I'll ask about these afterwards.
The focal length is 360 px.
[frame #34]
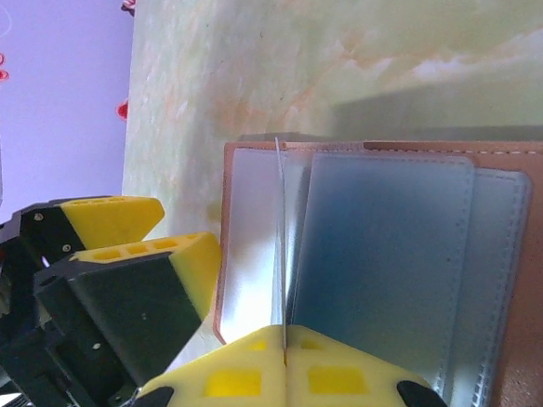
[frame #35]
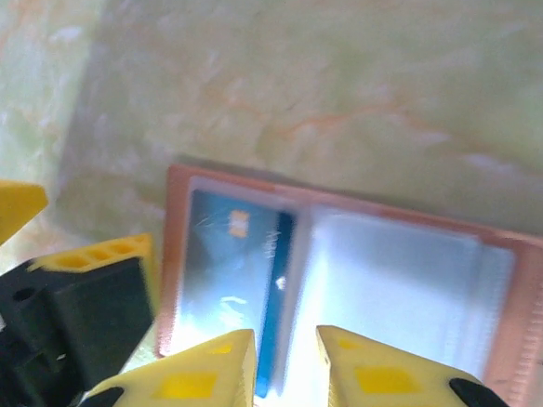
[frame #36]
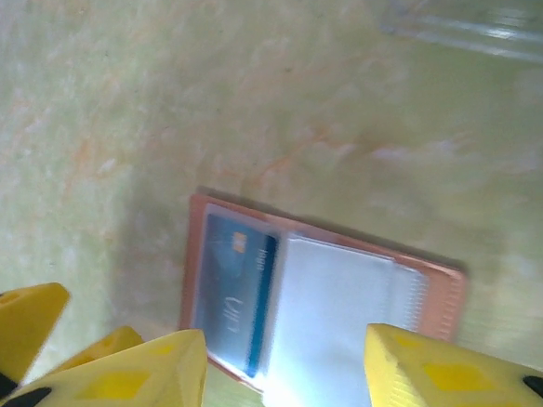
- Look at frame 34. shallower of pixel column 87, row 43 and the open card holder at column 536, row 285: The open card holder at column 536, row 285.
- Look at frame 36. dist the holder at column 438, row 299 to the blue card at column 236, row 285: 11.1 cm.
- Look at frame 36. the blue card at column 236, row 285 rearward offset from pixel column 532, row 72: 8.4 cm.
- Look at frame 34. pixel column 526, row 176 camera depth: 7.0 cm.
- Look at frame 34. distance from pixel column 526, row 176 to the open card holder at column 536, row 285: 2.1 cm.
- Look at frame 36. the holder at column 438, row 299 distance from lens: 15.0 cm.
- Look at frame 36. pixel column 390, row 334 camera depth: 8.3 cm.
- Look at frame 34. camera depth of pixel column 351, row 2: 12.1 cm.
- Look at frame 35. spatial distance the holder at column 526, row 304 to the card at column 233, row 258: 11.1 cm.
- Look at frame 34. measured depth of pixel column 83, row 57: 58.0 cm.
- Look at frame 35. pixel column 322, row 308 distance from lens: 14.4 cm.
